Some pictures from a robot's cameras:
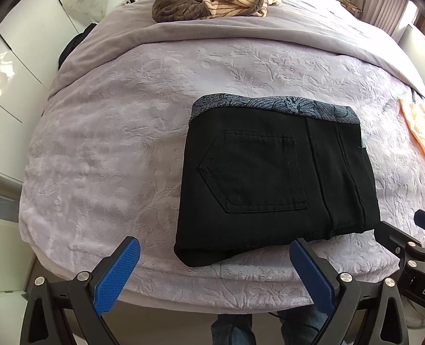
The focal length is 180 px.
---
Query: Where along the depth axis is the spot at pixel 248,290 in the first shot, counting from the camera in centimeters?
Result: approximately 17.9 cm
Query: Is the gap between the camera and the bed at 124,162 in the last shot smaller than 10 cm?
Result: nope
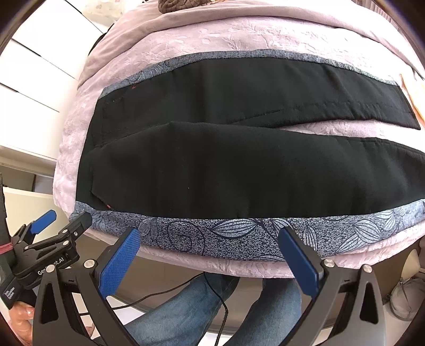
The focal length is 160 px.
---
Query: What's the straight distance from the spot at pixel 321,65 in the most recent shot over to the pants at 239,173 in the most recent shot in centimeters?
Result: approximately 23.3 cm
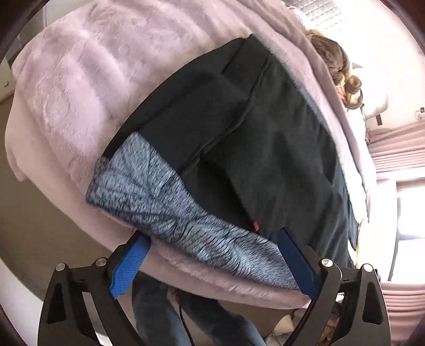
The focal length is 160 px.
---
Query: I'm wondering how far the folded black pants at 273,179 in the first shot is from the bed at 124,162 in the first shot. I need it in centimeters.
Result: approximately 23.1 cm
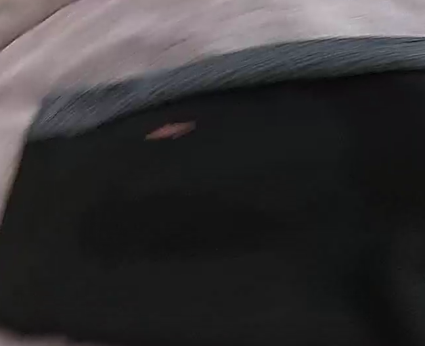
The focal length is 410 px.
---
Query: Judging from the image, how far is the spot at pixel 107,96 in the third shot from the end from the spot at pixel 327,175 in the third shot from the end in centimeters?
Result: approximately 39.8 cm
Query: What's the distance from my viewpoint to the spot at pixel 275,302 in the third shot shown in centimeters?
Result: approximately 14.3 cm
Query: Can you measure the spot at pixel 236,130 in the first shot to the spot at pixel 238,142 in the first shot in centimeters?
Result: approximately 1.4 cm
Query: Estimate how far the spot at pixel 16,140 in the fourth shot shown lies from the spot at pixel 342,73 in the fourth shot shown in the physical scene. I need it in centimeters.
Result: approximately 24.2 cm
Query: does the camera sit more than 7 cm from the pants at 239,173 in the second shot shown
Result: yep
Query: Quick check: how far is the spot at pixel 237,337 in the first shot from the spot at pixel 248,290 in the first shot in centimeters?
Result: approximately 26.7 cm
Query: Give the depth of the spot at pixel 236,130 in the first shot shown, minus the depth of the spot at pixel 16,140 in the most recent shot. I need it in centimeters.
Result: -9.7 cm
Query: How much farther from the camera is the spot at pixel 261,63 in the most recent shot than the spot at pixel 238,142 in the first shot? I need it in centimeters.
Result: 3.1 cm
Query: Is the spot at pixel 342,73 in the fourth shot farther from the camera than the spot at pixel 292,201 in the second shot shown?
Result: yep
